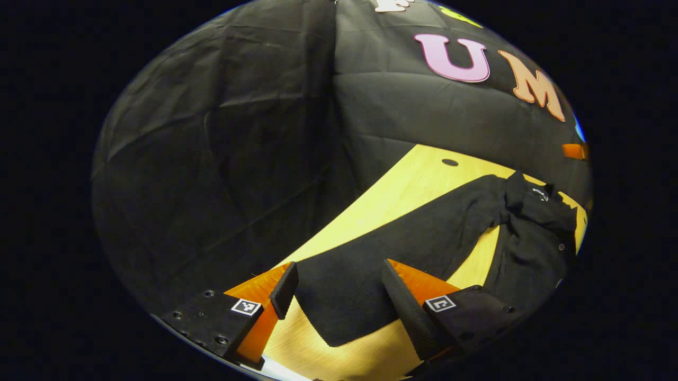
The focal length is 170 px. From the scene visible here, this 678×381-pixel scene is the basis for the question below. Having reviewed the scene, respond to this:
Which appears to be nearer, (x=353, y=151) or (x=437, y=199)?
(x=437, y=199)

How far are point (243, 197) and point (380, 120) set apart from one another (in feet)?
2.015

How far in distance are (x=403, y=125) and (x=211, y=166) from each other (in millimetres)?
677

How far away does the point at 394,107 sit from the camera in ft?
1.880

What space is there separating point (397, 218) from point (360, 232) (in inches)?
2.24

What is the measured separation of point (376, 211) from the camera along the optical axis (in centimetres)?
26.3

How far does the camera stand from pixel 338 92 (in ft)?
2.169

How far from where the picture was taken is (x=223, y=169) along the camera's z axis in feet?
1.105

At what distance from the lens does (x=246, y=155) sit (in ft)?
1.266

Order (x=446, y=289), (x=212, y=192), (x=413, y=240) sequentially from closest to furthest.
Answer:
(x=446, y=289)
(x=413, y=240)
(x=212, y=192)

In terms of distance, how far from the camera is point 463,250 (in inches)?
6.36

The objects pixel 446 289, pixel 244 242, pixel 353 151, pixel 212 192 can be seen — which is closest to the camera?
pixel 446 289

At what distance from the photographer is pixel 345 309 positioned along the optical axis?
4.53 inches

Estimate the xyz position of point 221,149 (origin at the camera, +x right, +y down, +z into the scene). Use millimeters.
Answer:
(-282, -117, 319)

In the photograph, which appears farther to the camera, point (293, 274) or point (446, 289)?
point (293, 274)

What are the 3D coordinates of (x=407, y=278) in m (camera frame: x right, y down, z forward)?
(0.049, 0.070, 0.099)

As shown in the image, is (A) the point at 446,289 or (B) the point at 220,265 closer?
(A) the point at 446,289

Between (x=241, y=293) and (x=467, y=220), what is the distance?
11.33 inches

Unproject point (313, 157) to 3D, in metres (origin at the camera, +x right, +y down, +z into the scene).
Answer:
(-0.102, -0.156, 0.649)

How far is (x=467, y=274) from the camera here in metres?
0.134

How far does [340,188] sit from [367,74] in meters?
0.658

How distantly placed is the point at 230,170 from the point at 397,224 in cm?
39.5

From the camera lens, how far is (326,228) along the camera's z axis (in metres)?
0.242
